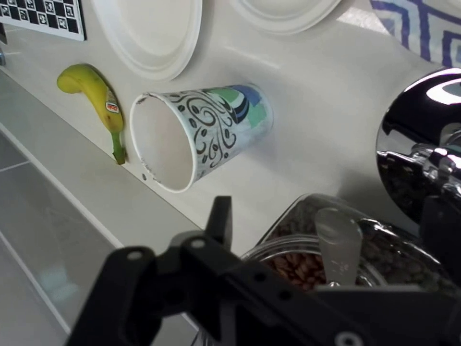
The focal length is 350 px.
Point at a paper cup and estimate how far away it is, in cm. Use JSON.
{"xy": [195, 126], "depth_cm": 27.1}
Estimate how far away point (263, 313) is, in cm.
8.1
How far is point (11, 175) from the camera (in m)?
0.582
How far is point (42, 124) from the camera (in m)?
0.708
